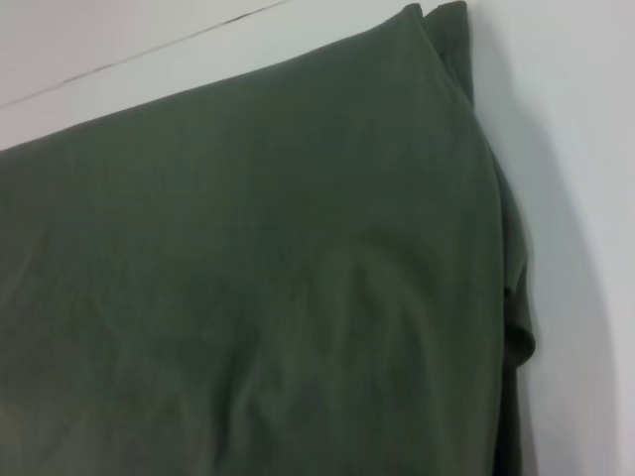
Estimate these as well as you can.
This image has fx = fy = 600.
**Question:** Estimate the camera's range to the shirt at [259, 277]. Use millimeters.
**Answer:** approximately 279 mm

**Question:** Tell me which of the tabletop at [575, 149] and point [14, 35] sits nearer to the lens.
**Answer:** the tabletop at [575, 149]

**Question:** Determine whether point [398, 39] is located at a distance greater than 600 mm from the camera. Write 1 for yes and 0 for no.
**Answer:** 0

